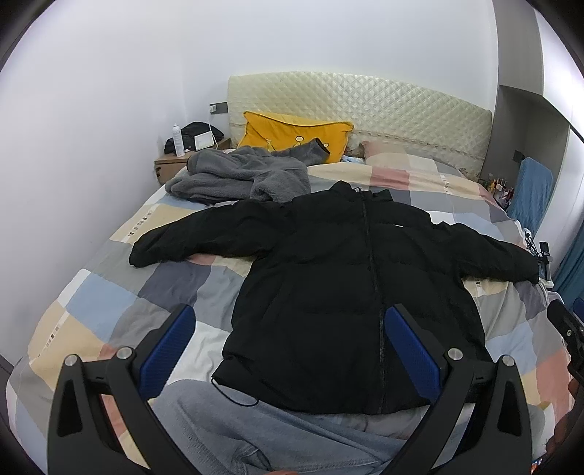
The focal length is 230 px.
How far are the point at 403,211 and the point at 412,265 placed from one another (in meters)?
0.231

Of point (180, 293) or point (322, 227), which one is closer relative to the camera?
point (180, 293)

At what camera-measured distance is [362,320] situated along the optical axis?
13.92 inches

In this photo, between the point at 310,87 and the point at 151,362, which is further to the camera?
the point at 310,87

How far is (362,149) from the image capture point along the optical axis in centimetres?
121.1

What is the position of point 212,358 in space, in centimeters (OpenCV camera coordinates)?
(-14.2, 21.5, 35.6)

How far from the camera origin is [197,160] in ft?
2.997

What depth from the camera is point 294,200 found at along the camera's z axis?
680 millimetres

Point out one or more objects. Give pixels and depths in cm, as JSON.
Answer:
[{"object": "quilted headboard", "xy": [365, 106], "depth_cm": 107.5}, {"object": "bed", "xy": [120, 292], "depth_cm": 46.7}, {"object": "yellow pillow", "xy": [292, 135], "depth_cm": 115.5}]

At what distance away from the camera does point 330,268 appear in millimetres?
490

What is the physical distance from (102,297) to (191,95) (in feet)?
5.128

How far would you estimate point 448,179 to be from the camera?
873mm

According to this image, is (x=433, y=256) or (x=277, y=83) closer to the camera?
(x=433, y=256)

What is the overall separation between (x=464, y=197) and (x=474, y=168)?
559 millimetres

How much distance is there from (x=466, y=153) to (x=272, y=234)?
1345 millimetres

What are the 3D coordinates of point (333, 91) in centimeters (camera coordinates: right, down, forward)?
(24.9, -85.5, 107.1)

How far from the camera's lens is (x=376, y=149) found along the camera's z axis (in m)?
1.094

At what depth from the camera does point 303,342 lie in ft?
1.092
